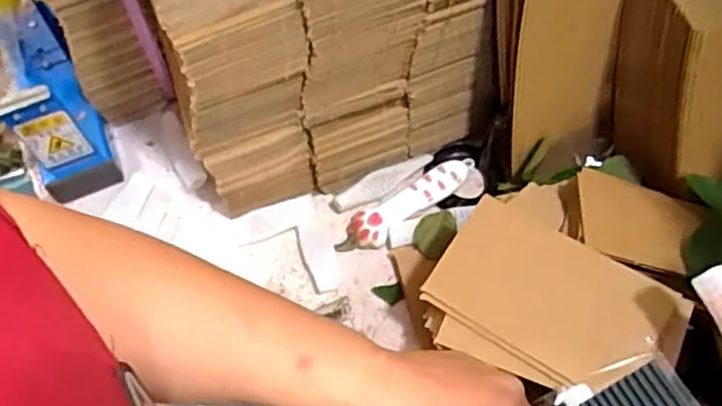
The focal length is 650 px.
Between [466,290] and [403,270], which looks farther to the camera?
[403,270]

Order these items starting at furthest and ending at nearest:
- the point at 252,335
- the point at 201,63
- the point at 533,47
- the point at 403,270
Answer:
the point at 403,270
the point at 533,47
the point at 201,63
the point at 252,335

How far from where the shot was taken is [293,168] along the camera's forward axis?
53.0 centimetres

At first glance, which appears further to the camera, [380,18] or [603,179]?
[603,179]

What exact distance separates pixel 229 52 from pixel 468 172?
0.788ft

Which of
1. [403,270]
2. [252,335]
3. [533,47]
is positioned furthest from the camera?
[403,270]

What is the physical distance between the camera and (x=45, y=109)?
501 millimetres

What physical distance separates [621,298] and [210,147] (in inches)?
11.59

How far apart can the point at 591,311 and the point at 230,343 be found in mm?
221

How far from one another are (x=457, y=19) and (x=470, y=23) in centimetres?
1.5

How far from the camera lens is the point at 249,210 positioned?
21.89 inches

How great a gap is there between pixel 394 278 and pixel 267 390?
0.233m

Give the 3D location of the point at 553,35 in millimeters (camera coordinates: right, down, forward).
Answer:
(133, -116, 455)

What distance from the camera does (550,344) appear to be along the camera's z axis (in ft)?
1.291

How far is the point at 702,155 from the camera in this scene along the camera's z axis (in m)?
0.462

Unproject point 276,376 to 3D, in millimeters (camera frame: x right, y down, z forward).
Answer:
(-40, 81, 304)

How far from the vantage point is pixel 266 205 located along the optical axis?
0.556 metres

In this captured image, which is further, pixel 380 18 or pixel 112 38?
pixel 112 38

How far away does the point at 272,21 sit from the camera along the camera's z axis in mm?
403

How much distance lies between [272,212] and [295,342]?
0.837 ft

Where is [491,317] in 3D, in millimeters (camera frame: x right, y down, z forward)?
(83, 73, 411)

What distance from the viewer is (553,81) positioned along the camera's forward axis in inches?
19.09

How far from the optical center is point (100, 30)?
20.86 inches
